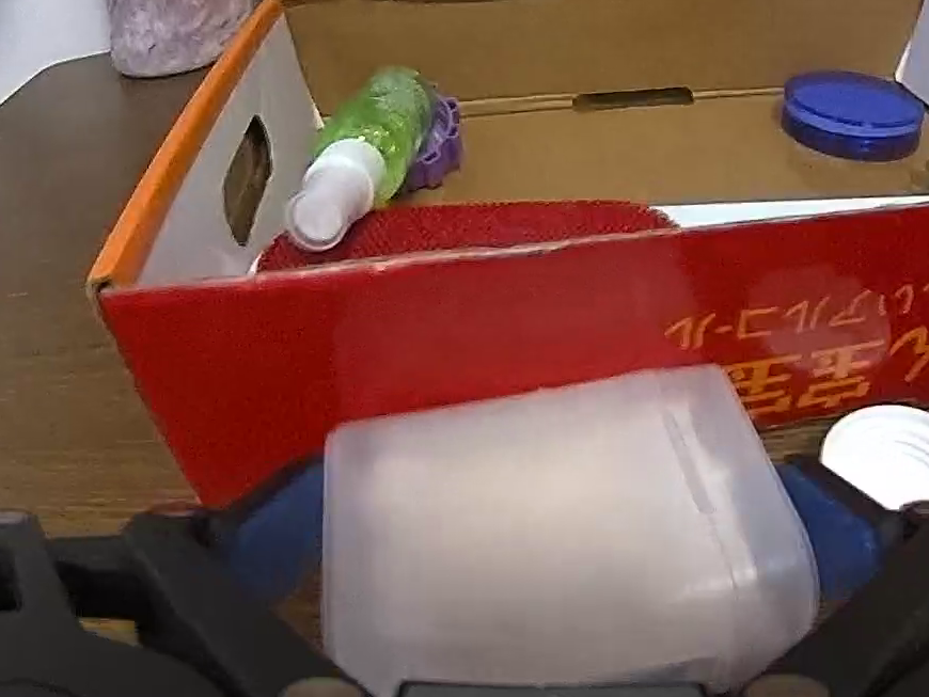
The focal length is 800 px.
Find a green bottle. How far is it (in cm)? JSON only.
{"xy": [368, 143], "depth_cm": 24.1}
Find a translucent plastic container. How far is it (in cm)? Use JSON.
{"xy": [594, 534], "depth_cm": 12.7}
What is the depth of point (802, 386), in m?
0.183
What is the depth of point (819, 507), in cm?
12.1
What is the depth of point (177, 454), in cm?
16.8
